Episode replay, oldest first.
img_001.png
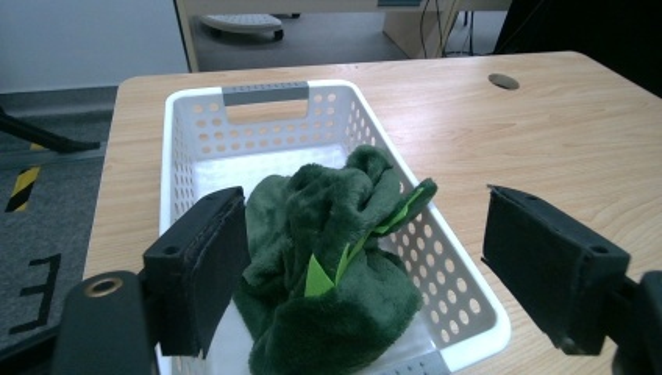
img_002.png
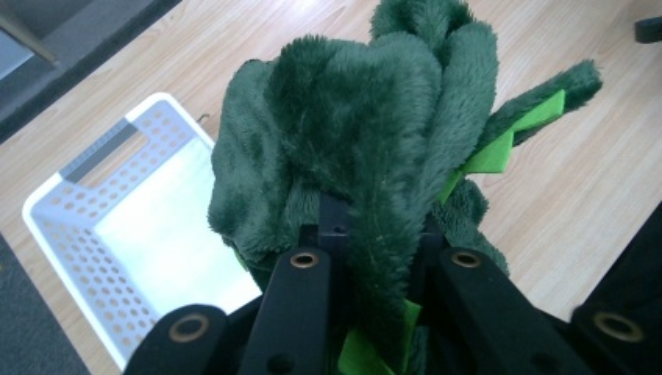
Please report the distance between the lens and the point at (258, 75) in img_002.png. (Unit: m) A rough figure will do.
0.13
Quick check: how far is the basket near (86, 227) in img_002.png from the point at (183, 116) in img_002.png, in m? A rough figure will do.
0.17
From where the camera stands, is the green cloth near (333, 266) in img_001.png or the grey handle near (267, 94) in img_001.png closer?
green cloth
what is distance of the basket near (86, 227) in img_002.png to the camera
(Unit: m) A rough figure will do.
0.36
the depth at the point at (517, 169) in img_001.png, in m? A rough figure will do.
0.38
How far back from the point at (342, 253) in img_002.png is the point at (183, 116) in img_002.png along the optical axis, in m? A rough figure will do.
0.24
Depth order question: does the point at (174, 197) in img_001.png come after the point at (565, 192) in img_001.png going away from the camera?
no
